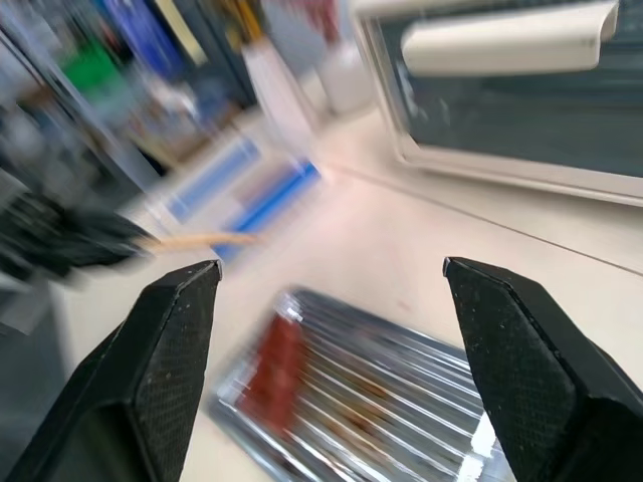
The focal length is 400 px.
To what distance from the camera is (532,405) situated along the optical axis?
64mm

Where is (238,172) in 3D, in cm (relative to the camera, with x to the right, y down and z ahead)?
(-10.9, -9.5, 56.7)

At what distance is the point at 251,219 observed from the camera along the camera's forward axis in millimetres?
444

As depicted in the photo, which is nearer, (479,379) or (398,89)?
(479,379)

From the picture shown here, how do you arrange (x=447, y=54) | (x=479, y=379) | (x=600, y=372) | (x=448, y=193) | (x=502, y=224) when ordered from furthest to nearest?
(x=448, y=193)
(x=502, y=224)
(x=447, y=54)
(x=479, y=379)
(x=600, y=372)

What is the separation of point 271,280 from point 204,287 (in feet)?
1.098

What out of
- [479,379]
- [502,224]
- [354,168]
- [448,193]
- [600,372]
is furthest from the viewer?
[354,168]

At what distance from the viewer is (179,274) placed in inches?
3.38

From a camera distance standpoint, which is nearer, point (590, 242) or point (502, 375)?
point (502, 375)

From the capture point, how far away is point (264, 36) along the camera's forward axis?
0.540 meters

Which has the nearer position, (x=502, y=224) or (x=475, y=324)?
(x=475, y=324)

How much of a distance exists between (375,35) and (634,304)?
29.4 cm

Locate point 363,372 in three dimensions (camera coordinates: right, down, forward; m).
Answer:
(0.037, 0.102, 0.302)

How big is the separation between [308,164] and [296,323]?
0.656ft

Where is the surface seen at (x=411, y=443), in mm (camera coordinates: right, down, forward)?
(63, 134, 255)

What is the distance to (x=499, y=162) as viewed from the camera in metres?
0.335

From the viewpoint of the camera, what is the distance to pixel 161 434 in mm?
63

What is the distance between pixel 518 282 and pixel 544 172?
281mm

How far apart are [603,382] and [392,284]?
29.9 centimetres

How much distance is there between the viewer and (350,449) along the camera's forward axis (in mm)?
269

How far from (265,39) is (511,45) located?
388 millimetres

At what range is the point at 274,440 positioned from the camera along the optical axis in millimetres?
294

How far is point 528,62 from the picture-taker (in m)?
0.243
